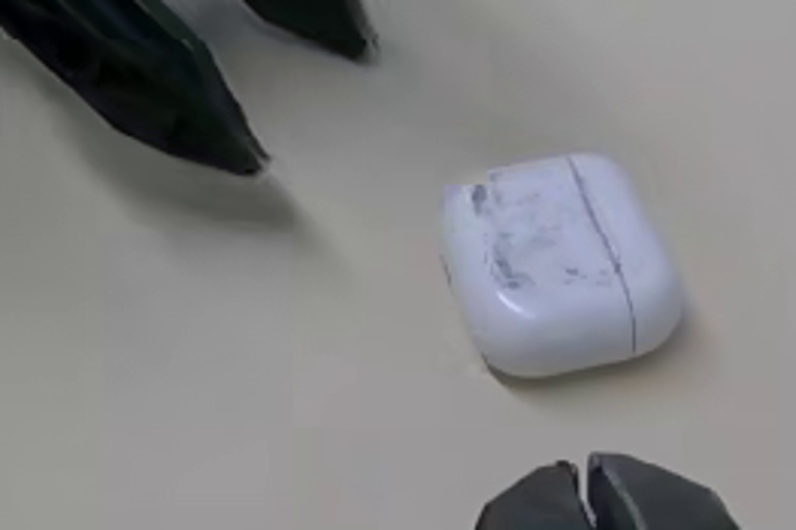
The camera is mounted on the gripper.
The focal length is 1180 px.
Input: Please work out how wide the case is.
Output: about 1.7 inches
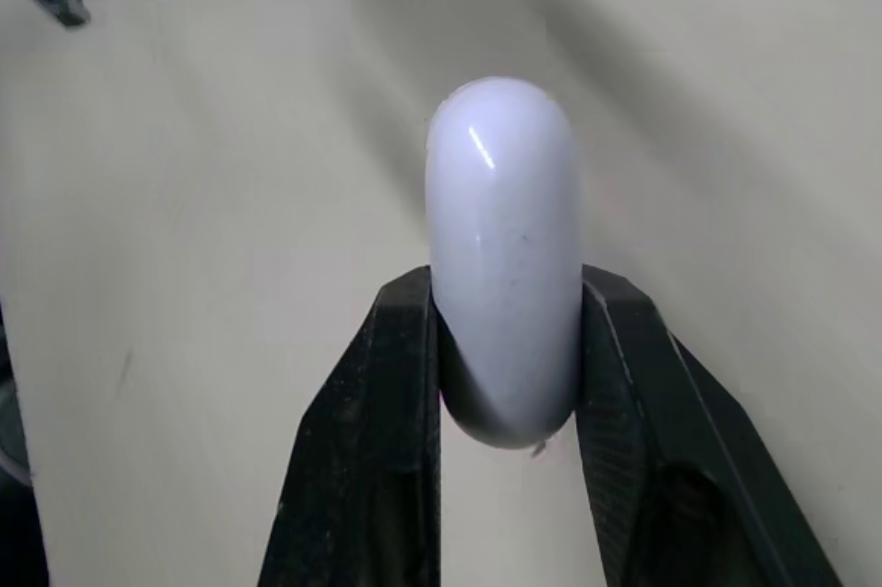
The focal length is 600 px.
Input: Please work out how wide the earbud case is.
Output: about 0.8 inches
